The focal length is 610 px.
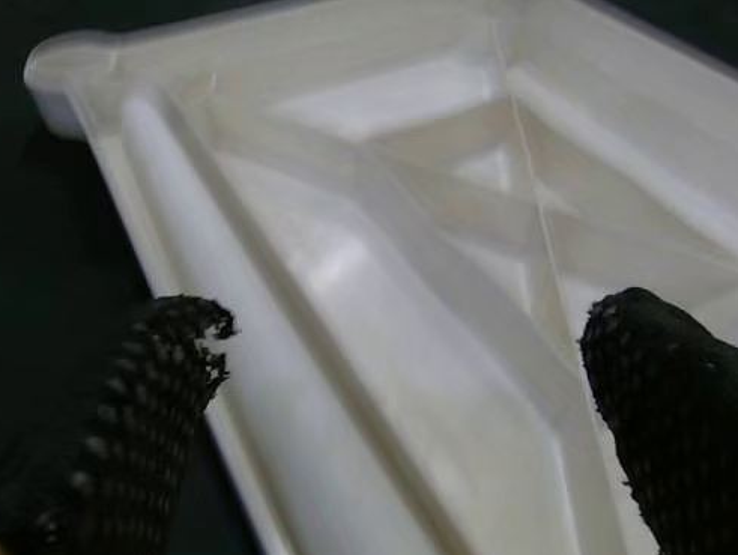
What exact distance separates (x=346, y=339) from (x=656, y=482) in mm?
135

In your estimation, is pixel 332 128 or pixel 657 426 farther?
pixel 332 128

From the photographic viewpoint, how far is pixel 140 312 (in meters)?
0.087

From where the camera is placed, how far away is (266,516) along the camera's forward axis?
159 millimetres

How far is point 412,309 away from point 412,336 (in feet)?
0.042

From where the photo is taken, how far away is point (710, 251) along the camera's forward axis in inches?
10.12

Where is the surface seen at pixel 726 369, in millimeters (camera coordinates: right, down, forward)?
(42, 11, 73)

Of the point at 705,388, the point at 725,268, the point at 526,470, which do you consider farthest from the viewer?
the point at 725,268

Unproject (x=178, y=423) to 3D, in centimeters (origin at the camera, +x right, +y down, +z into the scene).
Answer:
(-2.6, 2.0, 8.1)

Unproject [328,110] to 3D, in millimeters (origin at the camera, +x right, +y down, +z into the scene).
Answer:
(-21, -86, 311)

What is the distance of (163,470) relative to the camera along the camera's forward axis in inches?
2.95

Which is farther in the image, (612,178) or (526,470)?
(612,178)

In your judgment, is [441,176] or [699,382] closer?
[699,382]

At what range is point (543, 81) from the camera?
0.348 metres

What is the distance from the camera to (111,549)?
0.201 ft

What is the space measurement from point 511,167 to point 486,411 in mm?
136

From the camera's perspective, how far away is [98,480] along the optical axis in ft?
0.200

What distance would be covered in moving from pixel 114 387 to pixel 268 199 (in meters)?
0.194

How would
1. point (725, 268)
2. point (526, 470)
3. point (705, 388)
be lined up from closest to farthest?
1. point (705, 388)
2. point (526, 470)
3. point (725, 268)

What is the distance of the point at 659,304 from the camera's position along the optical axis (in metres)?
0.089

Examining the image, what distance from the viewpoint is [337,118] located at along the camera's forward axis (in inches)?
12.10

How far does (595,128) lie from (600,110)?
0.061 ft
